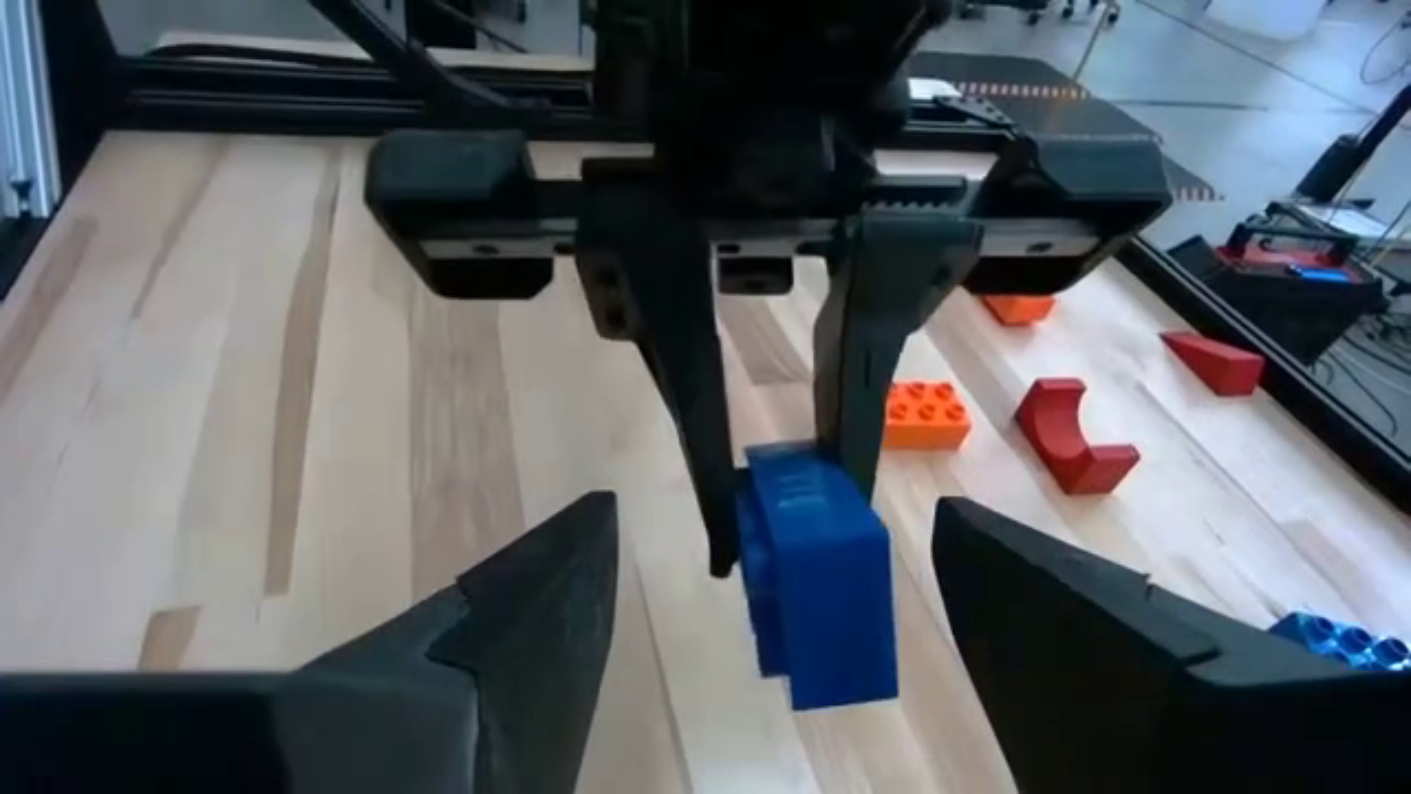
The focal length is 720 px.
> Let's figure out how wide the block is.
2.5 cm
